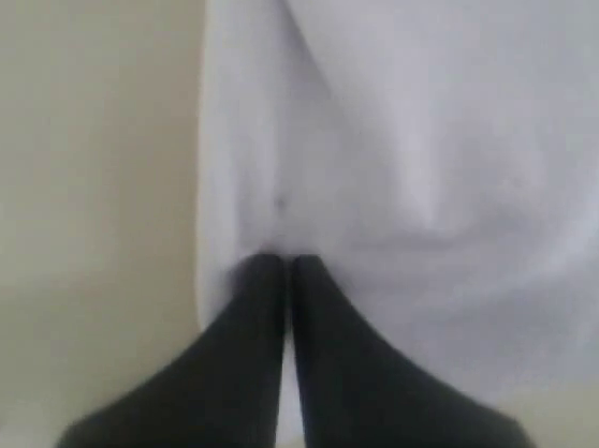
[request] Compute the depth of pixel (473, 124) in camera coordinates.
[reply] about 125 mm
[request] Compute the depth of pixel (271, 33) in camera coordinates.
[reply] about 114 mm
[request] Compute the depth of pixel (210, 226) in camera coordinates.
[reply] about 121 mm
[request] Compute the depth of pixel (59, 117) in camera coordinates.
[reply] about 108 mm
[request] Compute the depth of pixel (224, 411) in camera coordinates.
[reply] about 62 mm
[request] Compute the depth of pixel (353, 375) in camera coordinates.
[reply] about 72 mm
[request] Depth of pixel (479, 386) from the viewer?
[reply] about 139 mm
